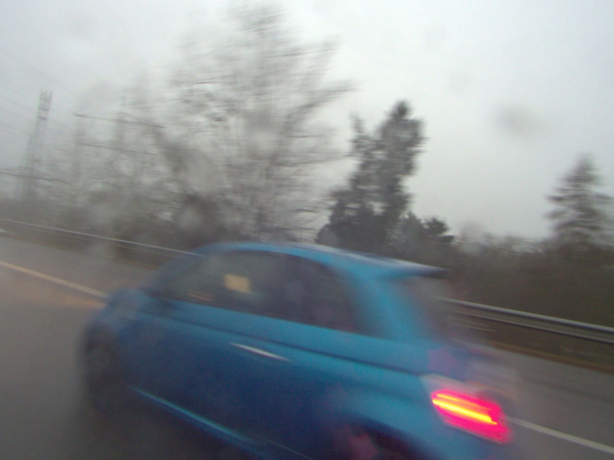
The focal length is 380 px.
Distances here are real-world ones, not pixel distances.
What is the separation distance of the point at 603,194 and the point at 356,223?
2272 centimetres

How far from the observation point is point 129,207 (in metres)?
22.0

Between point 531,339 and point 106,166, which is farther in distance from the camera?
point 106,166

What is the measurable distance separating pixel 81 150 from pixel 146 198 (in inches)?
298

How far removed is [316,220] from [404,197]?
548 inches

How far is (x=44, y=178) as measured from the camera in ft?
80.0

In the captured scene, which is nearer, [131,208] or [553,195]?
[131,208]

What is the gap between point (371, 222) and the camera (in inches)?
1524

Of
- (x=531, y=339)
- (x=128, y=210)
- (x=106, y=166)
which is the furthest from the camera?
(x=106, y=166)

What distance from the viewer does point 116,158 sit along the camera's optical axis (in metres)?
24.1

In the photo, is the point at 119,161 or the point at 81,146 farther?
the point at 81,146

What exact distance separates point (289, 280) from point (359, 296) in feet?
1.52

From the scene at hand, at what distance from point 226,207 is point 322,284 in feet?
62.6

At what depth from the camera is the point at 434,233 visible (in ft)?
244

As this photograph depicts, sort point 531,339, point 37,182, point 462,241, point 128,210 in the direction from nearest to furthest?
point 531,339 < point 128,210 < point 37,182 < point 462,241

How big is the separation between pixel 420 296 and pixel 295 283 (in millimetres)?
712

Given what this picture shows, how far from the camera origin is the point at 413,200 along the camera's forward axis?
139 ft

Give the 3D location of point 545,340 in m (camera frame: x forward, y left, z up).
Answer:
(10.63, -6.54, -2.95)

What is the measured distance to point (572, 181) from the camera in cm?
3720

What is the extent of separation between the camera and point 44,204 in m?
24.4

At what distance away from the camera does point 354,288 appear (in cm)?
203

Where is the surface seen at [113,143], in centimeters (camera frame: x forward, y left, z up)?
(2184, 1132, 489)

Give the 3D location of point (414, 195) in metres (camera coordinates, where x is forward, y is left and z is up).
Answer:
(42.46, -11.82, 3.63)
